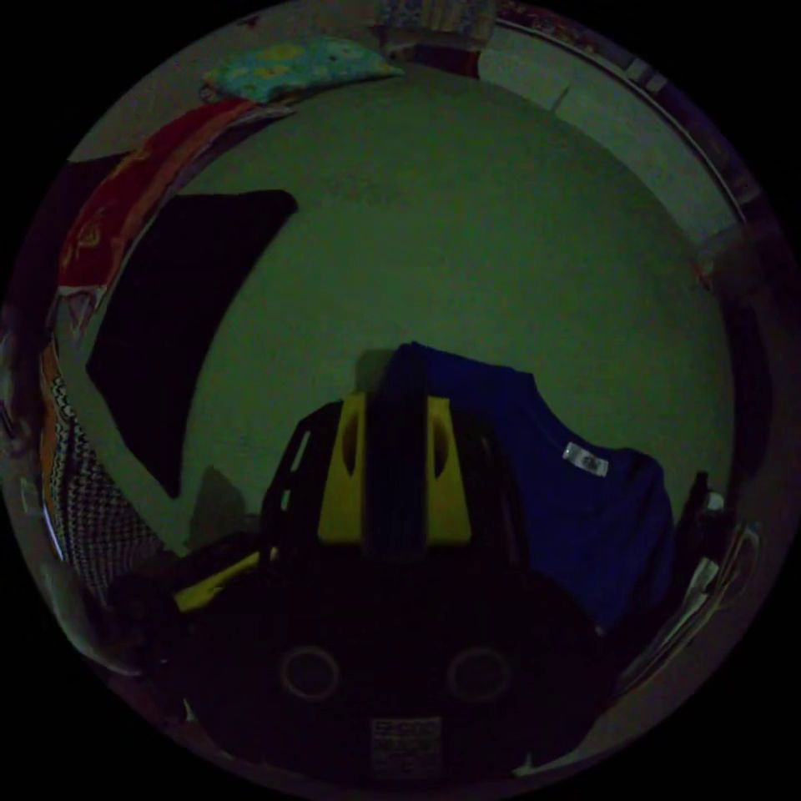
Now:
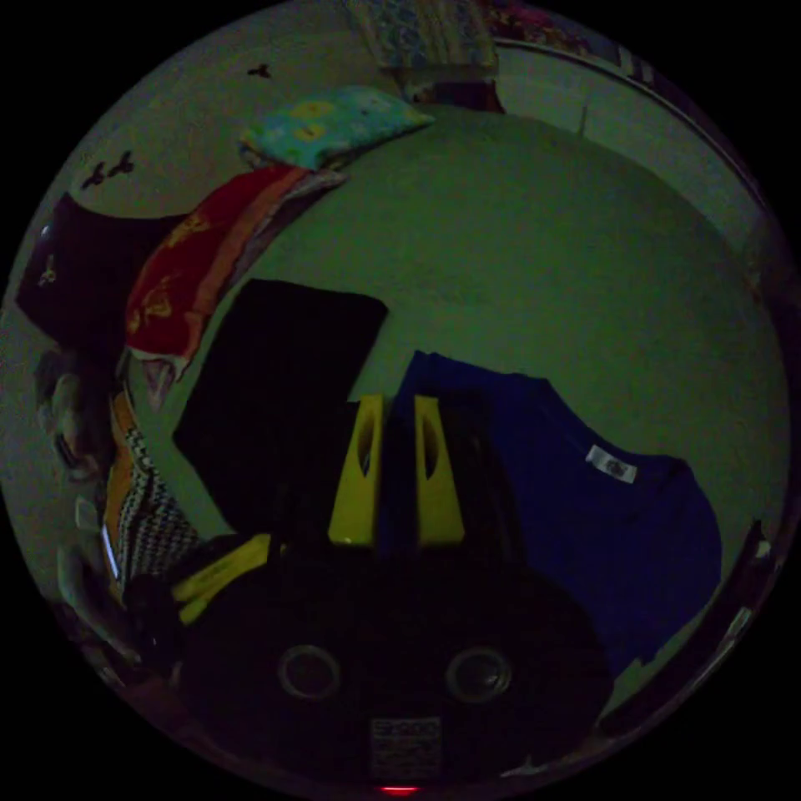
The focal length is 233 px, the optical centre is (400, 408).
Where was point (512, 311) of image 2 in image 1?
[430, 202]
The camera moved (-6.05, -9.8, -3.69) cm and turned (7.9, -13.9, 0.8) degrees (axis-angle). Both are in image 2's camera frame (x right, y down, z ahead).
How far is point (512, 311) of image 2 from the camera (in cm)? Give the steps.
In image 1: (430, 202)
Lens distortion: too large to triangulate
Depth: about 28.6 cm
